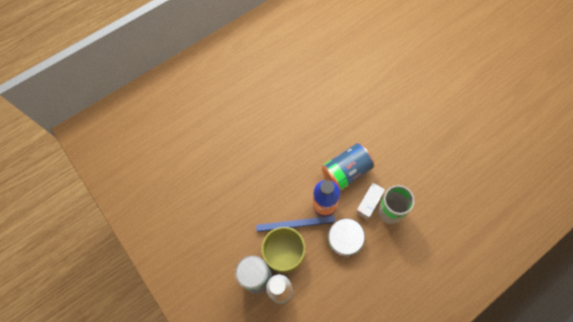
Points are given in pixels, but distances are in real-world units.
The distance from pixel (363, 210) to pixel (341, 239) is 0.09 m.
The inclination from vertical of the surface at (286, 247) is 90°.
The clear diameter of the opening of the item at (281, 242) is 0.09 m.
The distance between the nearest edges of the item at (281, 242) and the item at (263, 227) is 0.01 m.
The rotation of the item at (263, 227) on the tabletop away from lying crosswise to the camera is 6°.
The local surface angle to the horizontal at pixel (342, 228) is 0°.
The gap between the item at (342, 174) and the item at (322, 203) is 0.01 m.
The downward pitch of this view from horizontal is 69°.
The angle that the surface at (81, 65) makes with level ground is 90°.
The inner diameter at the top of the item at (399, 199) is 0.06 m.
